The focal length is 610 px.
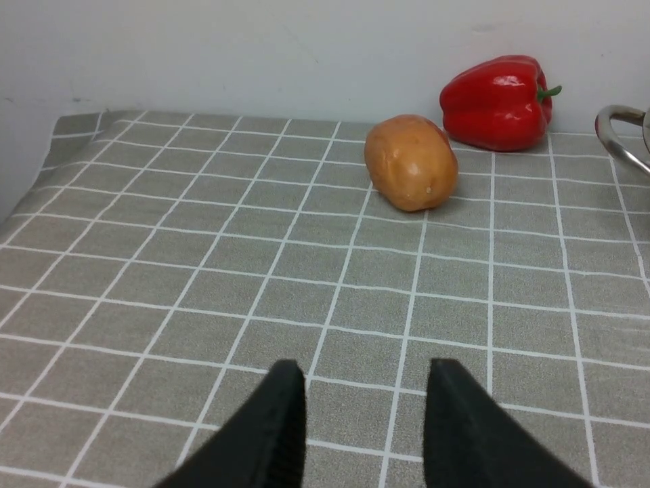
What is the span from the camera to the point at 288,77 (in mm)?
525

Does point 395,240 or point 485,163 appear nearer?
point 395,240

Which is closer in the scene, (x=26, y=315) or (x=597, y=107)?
(x=26, y=315)

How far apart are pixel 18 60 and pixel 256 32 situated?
0.703 feet

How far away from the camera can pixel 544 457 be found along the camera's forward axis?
80mm

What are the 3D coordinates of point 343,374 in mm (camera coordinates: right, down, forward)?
(9, 66, 306)

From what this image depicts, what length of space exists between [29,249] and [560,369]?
0.326 meters

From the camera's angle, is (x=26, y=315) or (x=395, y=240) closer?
(x=26, y=315)

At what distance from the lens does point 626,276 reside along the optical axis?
1.180ft

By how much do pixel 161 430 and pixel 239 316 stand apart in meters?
0.079

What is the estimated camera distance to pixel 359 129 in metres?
0.528

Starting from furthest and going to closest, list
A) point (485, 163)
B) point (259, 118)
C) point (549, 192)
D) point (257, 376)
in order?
point (259, 118)
point (485, 163)
point (549, 192)
point (257, 376)

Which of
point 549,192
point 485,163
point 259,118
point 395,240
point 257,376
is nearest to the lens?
point 257,376

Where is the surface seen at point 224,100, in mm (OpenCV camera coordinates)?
(-88, -127, 547)

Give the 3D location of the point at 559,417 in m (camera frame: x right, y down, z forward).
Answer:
(0.109, 0.081, 0.280)

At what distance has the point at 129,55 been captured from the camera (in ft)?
1.750

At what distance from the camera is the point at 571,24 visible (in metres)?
0.467

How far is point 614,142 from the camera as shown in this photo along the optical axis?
34.1cm

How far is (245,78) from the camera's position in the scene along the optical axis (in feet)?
1.745

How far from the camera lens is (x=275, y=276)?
1.213 feet

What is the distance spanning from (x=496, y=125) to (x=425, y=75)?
0.079 m

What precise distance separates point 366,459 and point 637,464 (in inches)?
4.61

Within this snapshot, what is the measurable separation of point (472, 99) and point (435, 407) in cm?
40.8
